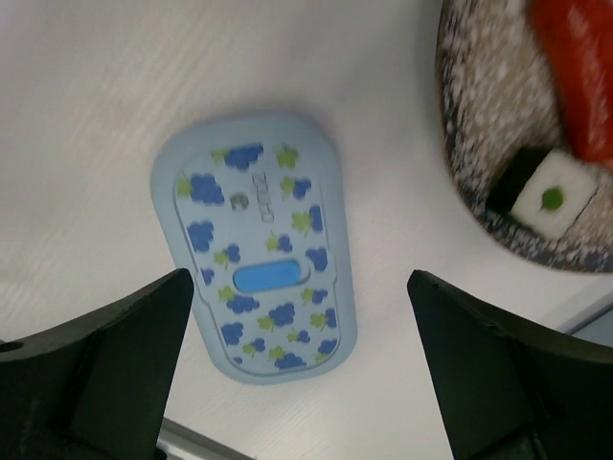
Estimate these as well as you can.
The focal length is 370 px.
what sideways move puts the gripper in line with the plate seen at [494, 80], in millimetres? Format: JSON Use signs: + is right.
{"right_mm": 95}
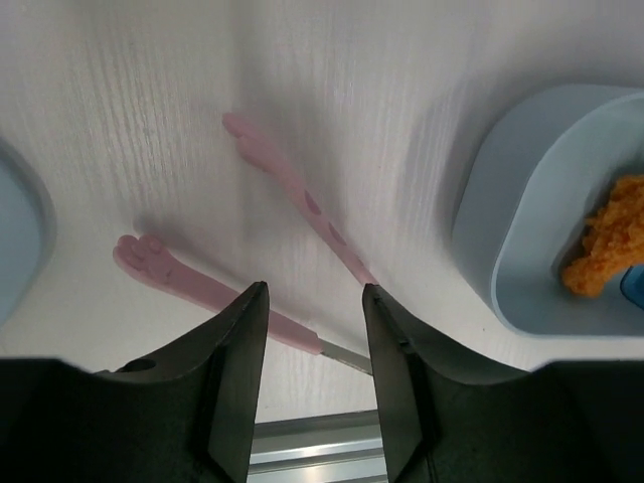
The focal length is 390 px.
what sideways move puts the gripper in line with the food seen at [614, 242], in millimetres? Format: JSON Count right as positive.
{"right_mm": 133}
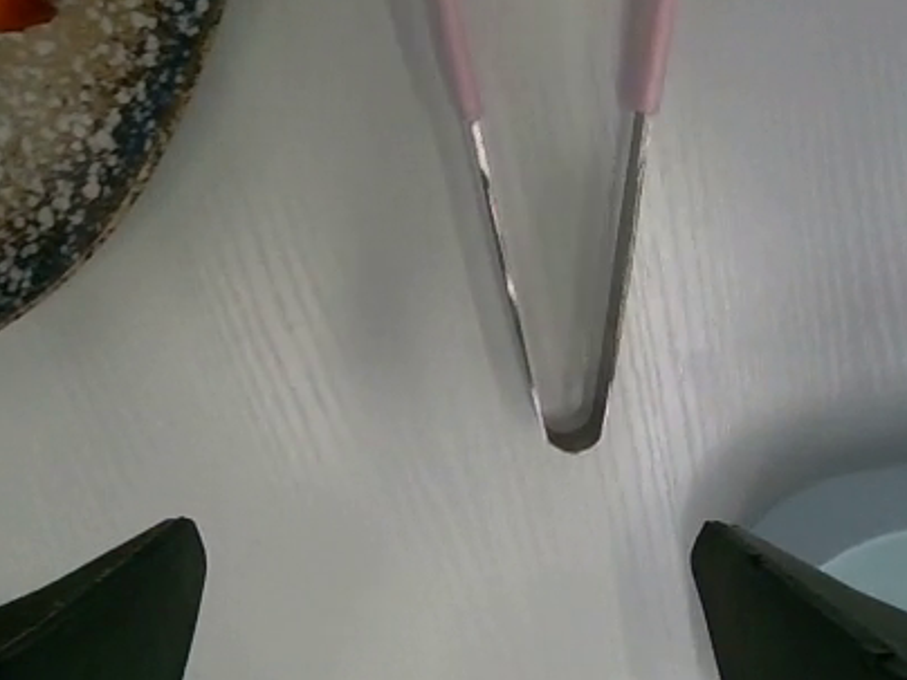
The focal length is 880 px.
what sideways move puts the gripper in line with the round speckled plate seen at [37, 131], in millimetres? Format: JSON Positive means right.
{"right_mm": -98}
